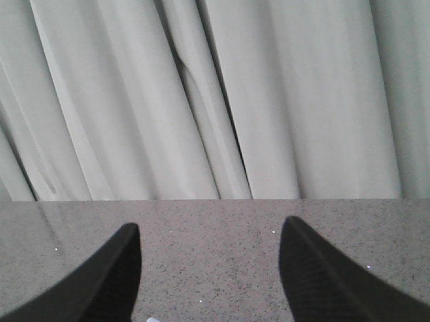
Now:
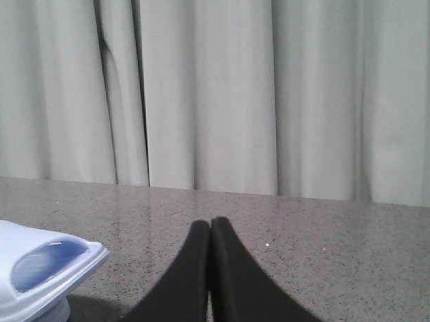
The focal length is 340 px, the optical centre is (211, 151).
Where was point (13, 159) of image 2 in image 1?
[123, 184]
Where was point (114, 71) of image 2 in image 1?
[196, 88]
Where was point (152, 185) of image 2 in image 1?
[255, 198]
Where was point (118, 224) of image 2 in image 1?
[232, 260]
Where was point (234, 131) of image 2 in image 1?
[338, 131]
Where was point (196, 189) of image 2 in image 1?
[303, 198]
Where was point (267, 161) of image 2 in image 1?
[384, 161]
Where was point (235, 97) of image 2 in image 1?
[333, 94]
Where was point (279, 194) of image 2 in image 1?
[404, 197]
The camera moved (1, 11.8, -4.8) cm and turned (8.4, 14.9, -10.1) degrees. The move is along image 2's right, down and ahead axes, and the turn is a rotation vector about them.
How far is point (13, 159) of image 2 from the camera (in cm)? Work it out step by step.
In image 1: (123, 184)
Lens distortion: small
Corrected for the turn = (123, 184) rotated by (-8.4, -14.9, 10.1) degrees = (6, 215)
Parallax in y = 215 − 159 = 56 px
Pixels from centre = 215 − 151 = 64 px
Depth = (focal length × move down − pixels from centre × move ahead) / parallax = (340 × 11.8 − 64 × (-4.8)) / 56 = (4012 − (-307.2)) / 56 = 4319.2 / 56 = 77.1 cm
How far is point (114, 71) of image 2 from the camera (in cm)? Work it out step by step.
In image 1: (196, 88)
Lens distortion: small
Corrected for the turn = (196, 88) rotated by (-8.4, -14.9, 10.1) degrees = (113, 127)
Parallax in y = 127 − 71 = 56 px
Pixels from centre = 127 − 151 = -24 px
Depth = (focal length × move down − pixels from centre × move ahead) / parallax = (340 × 11.8 − (-24) × (-4.8)) / 56 = (4012 − 115.2) / 56 = 3896.8 / 56 = 69.6 cm
